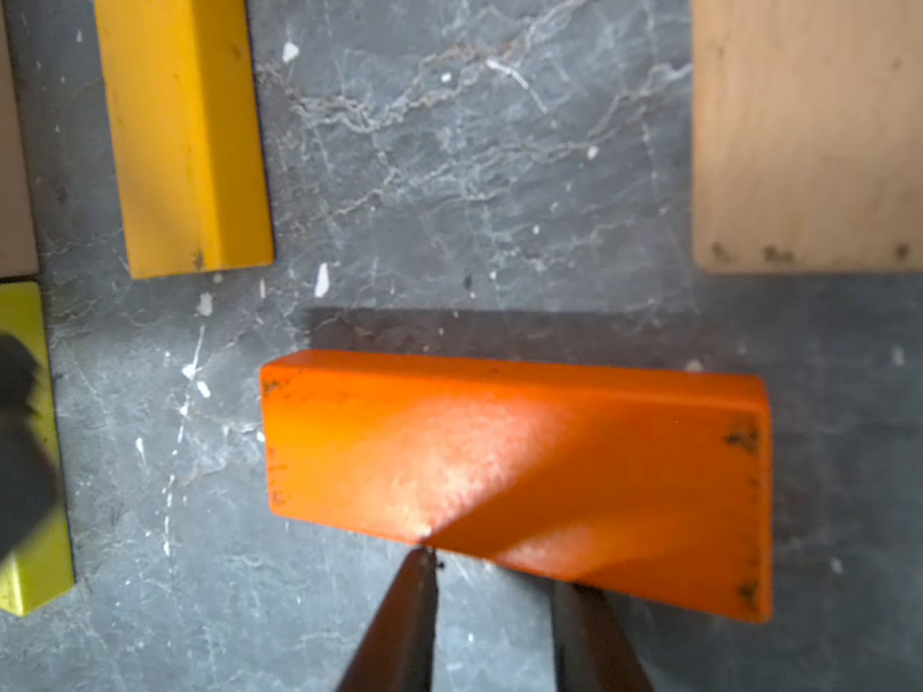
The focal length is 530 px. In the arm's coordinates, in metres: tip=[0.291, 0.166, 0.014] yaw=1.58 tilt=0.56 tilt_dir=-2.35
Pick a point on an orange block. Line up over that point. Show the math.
Orange block: pixel (517, 481)
Going straight down, the gripper lands at: (518, 554)
Error right in the image: about 0.006 m
Error up in the image: about 0.022 m
Image right, in the arm's axes = (cos(yaw), sin(yaw)) = (cos(1.58), sin(1.58)) = (-0.009, 1.000)
Image up, in the arm's axes = (-sin(yaw), cos(yaw)) = (-1.000, -0.009)
Move = error right * image right + error up * image up = 0.006 * (-0.009, 1.000) + 0.022 * (-1.000, -0.009) = (-0.022, 0.006) m
Target = tip + move = (0.291, 0.166) + (-0.022, 0.006) = (0.269, 0.172) m
Distance to move = sqrt((-0.022)^2 + 0.006^2) = 0.023 m
Lined up to begin with (within 0.02 m)? 0.023 >= 0.02, so no
